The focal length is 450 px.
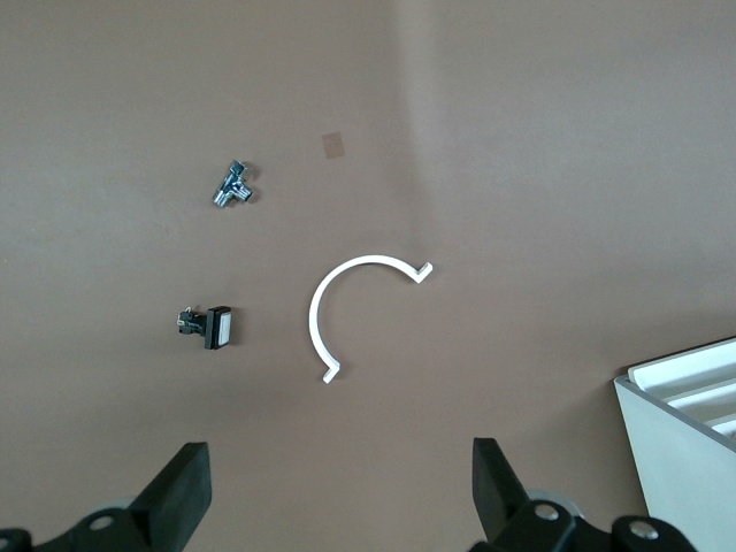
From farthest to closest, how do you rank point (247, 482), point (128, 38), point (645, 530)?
point (247, 482)
point (128, 38)
point (645, 530)

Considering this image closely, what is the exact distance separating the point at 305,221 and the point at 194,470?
0.45 metres

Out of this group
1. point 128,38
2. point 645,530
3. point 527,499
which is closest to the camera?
point 645,530

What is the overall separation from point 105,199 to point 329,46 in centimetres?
33.8

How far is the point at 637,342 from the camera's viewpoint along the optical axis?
1.907 feet

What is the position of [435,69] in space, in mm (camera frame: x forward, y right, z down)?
(541, 78, -258)

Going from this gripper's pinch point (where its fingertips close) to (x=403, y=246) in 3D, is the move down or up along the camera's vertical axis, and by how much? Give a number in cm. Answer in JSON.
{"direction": "up", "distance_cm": 10.6}

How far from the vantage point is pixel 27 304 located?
573 millimetres

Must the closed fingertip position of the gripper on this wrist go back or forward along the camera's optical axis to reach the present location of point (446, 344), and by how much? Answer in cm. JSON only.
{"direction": "forward", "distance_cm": 41.7}

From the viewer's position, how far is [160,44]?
53.5 centimetres

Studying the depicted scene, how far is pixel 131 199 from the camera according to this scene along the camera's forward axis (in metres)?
0.56

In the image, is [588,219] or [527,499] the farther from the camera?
[588,219]

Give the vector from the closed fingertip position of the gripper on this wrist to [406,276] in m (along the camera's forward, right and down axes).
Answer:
(0.407, 0.055, -0.068)

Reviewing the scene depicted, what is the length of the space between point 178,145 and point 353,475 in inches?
19.10

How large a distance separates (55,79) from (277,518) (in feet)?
2.07

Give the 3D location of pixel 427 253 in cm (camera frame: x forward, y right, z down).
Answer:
(56.8, 7.1, -3.5)

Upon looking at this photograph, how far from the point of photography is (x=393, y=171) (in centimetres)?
55.6

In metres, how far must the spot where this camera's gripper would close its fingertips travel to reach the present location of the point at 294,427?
0.46

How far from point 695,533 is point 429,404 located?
31.2 cm

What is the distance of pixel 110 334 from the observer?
579 millimetres

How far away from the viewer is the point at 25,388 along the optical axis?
0.59 m

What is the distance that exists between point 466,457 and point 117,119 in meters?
0.62

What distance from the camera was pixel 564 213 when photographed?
56.2 cm

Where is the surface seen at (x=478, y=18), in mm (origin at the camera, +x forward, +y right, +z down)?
(534, 130, -316)

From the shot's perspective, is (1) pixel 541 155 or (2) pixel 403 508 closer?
(1) pixel 541 155

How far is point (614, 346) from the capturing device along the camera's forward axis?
58.2cm

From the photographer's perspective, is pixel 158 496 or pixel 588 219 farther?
pixel 588 219
